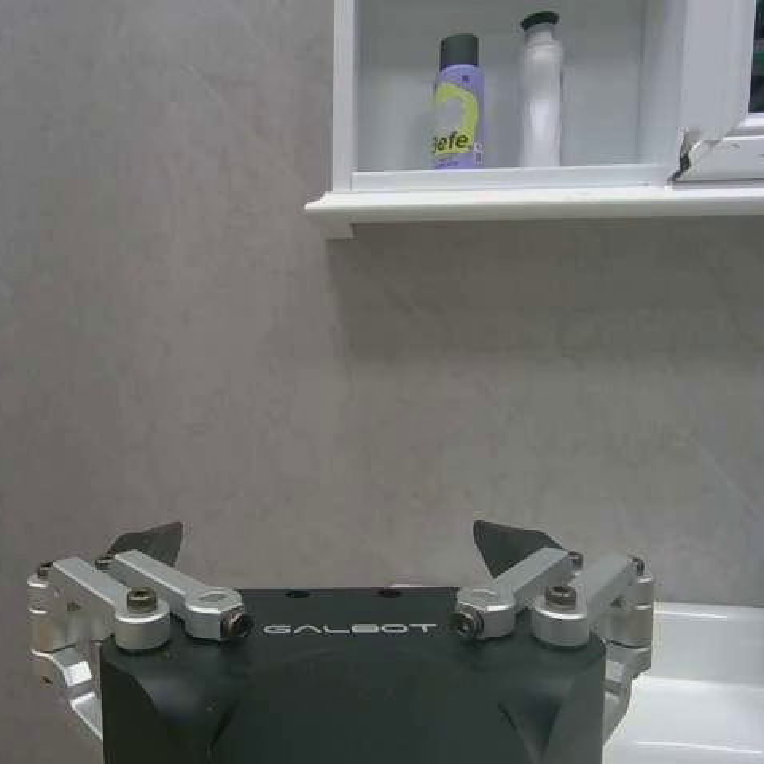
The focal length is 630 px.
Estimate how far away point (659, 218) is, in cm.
59.1
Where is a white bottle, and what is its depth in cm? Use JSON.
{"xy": [543, 51], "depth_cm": 54.7}
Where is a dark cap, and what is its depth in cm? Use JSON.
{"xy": [459, 48], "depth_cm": 54.1}
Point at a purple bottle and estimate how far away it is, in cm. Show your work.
Pixel: (459, 94)
Opposite edges: (459, 35), (459, 167)
Size in the image = 167 − 35 = 132 px
Physical size ≈ 11.7 cm
Depth = focal length × physical size ÷ size in the image = 630 × 11.7 ÷ 132 = 55.8 cm
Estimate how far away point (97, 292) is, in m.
0.701
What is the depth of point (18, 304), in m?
0.719
